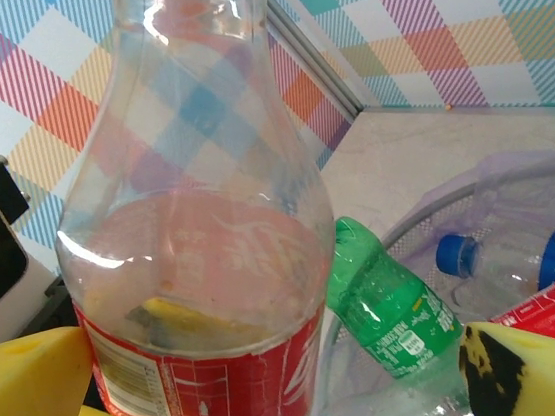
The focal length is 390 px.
Operator: Suppose the image is cut in two down the middle and only the right piece is saved. Is the green bottle seen at [397, 319] in the saved piece?
Robot: Yes
Operator: Would pushing the green bottle seen at [397, 319] to the left, as seen from the camera, move it toward the red-labelled bottle seen at [195, 240]?
Robot: Yes
Operator: Someone ordered these by distance from the lens, farthest first: the red-labelled bottle seen at [195, 240], then the green bottle seen at [397, 319]. Is that correct or wrong?
Robot: Wrong
Operator: If y increases upward from the bottom of the image, is the y of the red-labelled bottle seen at [195, 240] minus the y of the green bottle seen at [397, 319] positive or negative?
Robot: Positive
